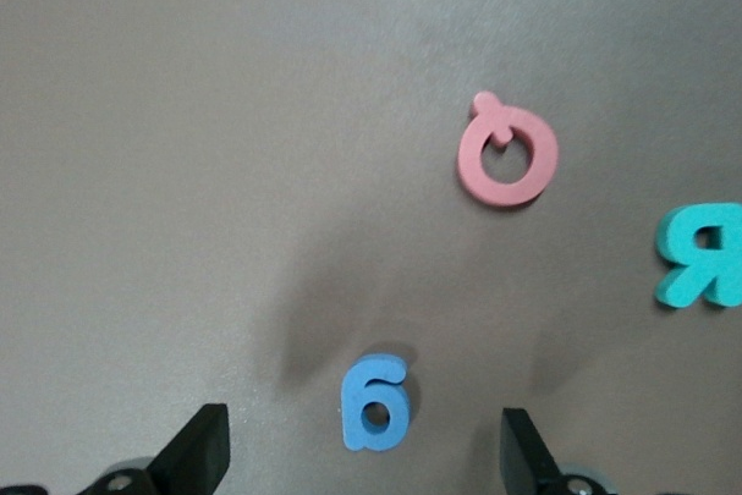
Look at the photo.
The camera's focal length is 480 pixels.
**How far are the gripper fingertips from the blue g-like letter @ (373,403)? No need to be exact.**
About 1 cm from the blue g-like letter @ (373,403).

